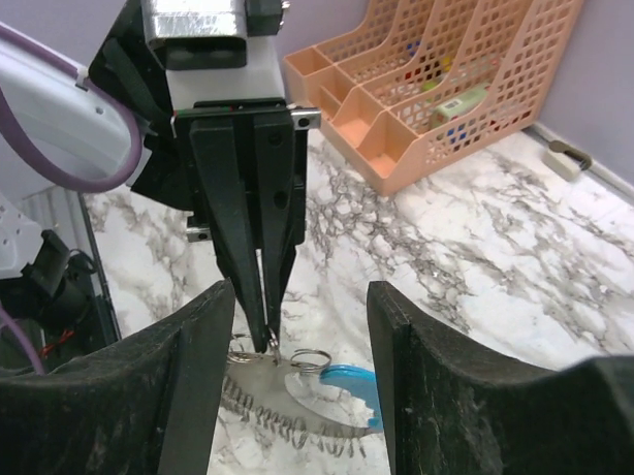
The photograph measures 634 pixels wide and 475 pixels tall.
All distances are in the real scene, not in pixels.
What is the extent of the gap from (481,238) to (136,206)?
547 mm

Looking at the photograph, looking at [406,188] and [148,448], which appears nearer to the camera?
[148,448]

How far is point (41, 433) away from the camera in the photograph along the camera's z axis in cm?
4.9

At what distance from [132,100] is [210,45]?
119 mm

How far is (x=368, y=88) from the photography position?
68.1cm

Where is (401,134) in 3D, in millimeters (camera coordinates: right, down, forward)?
(127, -155, 614)

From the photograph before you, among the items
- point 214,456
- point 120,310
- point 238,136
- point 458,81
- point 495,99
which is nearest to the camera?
point 238,136

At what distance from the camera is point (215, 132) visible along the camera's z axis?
0.199 meters

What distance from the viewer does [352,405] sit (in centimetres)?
45.3

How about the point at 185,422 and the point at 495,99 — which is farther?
the point at 495,99

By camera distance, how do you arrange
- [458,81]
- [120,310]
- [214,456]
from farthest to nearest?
[458,81], [120,310], [214,456]

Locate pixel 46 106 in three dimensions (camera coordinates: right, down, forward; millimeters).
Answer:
(-182, -88, 272)

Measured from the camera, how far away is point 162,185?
321mm

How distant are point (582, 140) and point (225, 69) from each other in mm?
654

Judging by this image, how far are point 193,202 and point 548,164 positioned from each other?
591 millimetres

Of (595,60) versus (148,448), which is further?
(595,60)

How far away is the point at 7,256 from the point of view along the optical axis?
412 millimetres

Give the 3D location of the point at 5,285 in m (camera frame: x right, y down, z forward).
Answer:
(-0.337, 0.052, 0.436)

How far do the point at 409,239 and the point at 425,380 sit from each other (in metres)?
0.518

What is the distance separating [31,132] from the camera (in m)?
0.285

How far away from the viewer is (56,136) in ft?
0.947

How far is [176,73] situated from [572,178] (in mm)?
613

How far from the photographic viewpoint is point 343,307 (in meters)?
0.526
